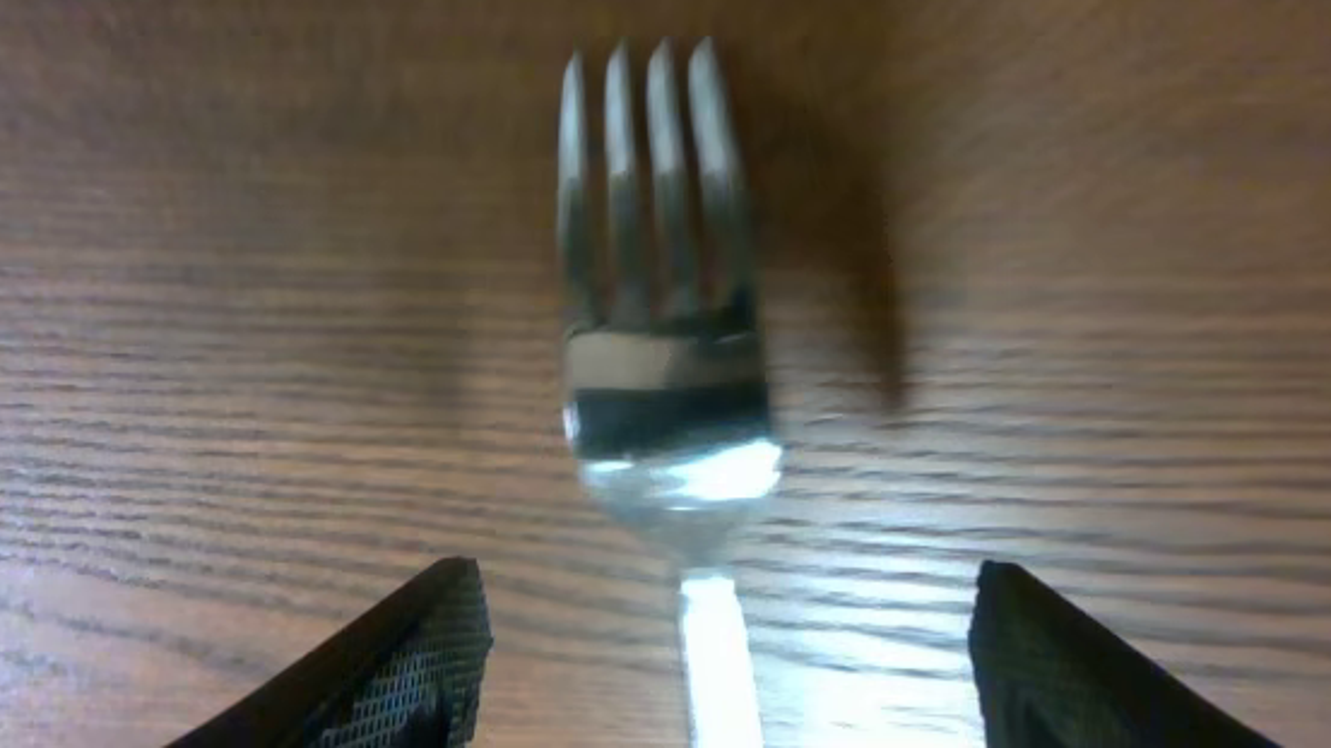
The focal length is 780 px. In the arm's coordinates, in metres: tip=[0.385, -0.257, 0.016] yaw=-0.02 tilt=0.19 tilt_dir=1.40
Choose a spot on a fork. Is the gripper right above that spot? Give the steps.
Fork: pixel (670, 434)
Where the gripper would land: (714, 493)
Offset right in the image ≈ -0.005 m
Offset up in the image ≈ 0.018 m
Image right, in the arm's axes = (cos(yaw), sin(yaw)) = (cos(-0.02), sin(-0.02)) = (1.000, -0.020)
Image up, in the arm's axes = (-sin(yaw), cos(yaw)) = (0.020, 1.000)
Move = offset right · image right + offset up · image up = -0.005 · (1.000, -0.020) + 0.018 · (0.020, 1.000) = (-0.005, 0.018) m
Target = tip + move = (0.385, -0.257) + (-0.005, 0.018) = (0.380, -0.239) m
Length of the move = √((-0.005)² + 0.018²) = 0.019 m
Lined up (within 0.02 m)? 0.019 < 0.02, so yes
